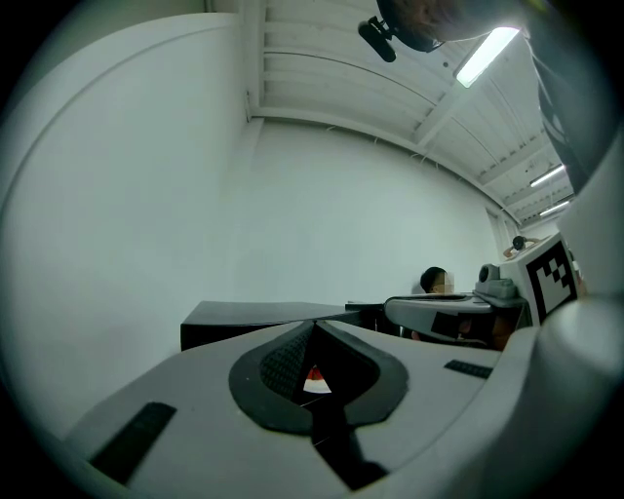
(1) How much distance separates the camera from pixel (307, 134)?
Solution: ~129.1 centimetres
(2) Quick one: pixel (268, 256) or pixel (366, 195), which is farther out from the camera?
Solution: pixel (366, 195)
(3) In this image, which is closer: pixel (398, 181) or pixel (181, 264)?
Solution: pixel (181, 264)
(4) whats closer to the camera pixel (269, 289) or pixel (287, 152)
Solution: pixel (269, 289)
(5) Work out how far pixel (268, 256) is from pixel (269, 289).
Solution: ~21.6 centimetres
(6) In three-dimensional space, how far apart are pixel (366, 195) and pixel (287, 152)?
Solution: ~80.6 centimetres
